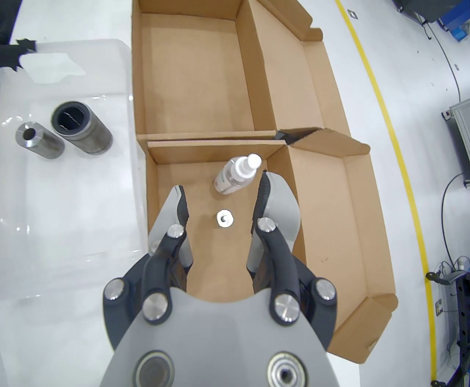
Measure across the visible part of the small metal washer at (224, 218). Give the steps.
Actual size ≈ 3.0 cm
Edges: (224, 209), (224, 227)
Size in pixels = 227 - 209 = 18 px
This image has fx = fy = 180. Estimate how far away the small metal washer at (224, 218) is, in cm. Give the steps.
Distance = focal length · actual size / size in pixels = 180 · 3.0 / 18 = 30.0 cm
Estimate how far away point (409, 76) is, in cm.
172.5
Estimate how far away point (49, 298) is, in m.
0.232
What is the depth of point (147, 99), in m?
0.309
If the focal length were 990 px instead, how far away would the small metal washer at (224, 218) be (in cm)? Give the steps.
Distance = focal length · actual size / size in pixels = 990 · 3.0 / 18 = 165.0 cm
